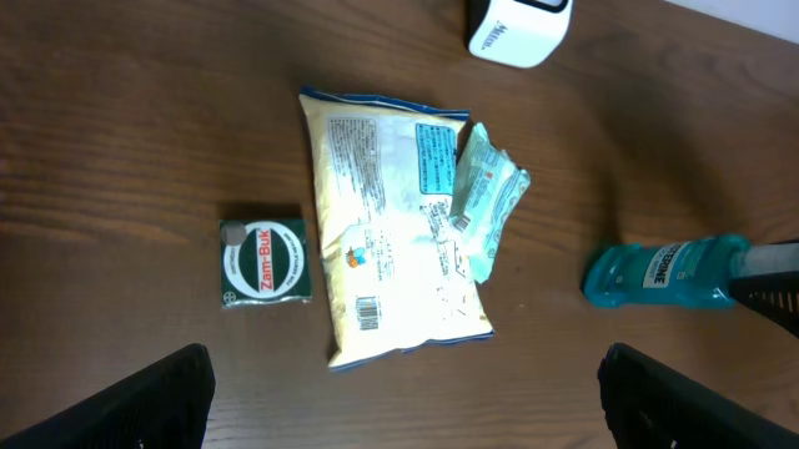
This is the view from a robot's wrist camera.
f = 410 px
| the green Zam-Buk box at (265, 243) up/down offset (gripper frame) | Down by 69 mm. |
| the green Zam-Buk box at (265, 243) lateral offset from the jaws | Left by 100 mm. |
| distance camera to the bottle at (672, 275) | 333 mm. |
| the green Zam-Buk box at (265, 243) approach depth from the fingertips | 187 mm. |
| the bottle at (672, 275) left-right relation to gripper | Right. |
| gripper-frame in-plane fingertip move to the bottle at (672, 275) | Right by 223 mm; down by 111 mm. |
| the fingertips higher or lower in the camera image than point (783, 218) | Lower. |
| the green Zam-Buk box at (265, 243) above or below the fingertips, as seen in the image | Above. |
